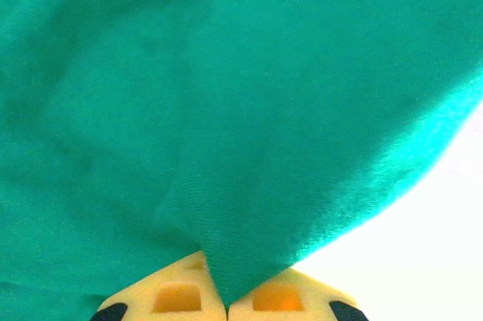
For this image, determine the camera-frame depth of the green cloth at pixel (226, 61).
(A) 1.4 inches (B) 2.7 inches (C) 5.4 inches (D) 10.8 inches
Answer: C
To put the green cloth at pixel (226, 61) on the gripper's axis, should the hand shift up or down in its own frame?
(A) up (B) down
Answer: A
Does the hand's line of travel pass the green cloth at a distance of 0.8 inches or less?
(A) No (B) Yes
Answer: A
